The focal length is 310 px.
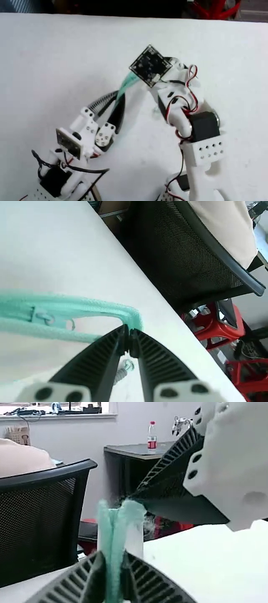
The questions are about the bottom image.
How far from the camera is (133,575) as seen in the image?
4.20 inches

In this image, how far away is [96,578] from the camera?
0.360ft

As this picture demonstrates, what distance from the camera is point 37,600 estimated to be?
94 millimetres

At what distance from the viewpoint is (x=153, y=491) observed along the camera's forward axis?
0.549 ft

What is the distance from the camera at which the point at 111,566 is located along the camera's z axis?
0.115 meters
